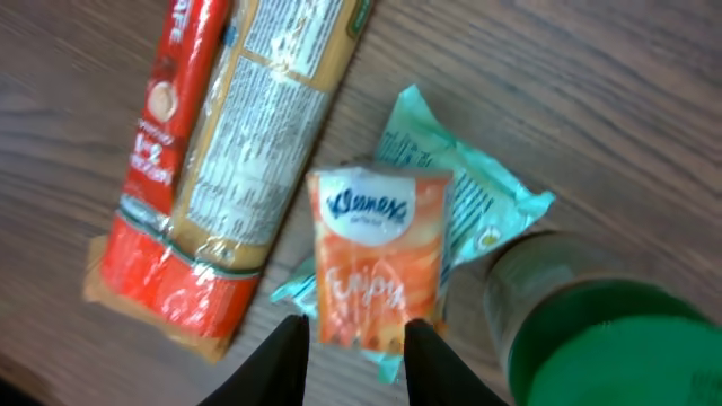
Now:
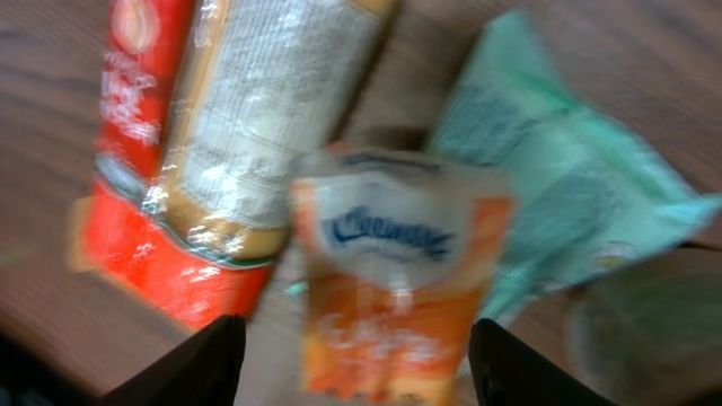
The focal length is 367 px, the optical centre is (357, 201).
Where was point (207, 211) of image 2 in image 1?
[209, 232]
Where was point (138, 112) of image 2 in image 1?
[160, 162]
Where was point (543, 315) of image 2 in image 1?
[467, 298]
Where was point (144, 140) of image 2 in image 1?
[163, 182]
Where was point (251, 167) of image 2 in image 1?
[242, 196]
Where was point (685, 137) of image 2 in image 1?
[534, 159]
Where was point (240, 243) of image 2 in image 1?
[235, 256]
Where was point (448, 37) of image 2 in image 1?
[376, 103]
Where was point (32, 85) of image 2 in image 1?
[59, 150]
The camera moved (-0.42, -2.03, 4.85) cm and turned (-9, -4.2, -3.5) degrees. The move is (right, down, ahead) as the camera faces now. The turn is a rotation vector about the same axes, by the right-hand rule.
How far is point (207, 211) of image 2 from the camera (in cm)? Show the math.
Same point in image 1: (209, 232)
Lens distortion: small
Corrected for the turn = (209, 232) rotated by (9, 4.2, 3.5) degrees = (240, 166)
Shift in y = 166 - 211 = -45 px
Pixels from centre = 166 - 201 = -35 px
Depth = (focal length * move down - pixels from centre * move ahead) / shift = (367 * (-2.03) - (-35) * 4.85) / (-45) = (-745.01 - (-169.75)) / (-45) = -575.26 / (-45) = 12.8 cm
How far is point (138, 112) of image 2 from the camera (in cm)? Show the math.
Same point in image 1: (160, 162)
Lens distortion: small
Corrected for the turn = (160, 162) rotated by (9, 4.2, 3.5) degrees = (192, 93)
Shift in x = 192 - 138 = 54 px
Pixels from centre = 192 - 357 = -165 px
Depth = (focal length * move right - pixels from centre * move ahead) / shift = (367 * (-0.42) - (-165) * 4.85) / 54 = (-154.14 - (-800.25)) / 54 = 646.11 / 54 = 12.0 cm
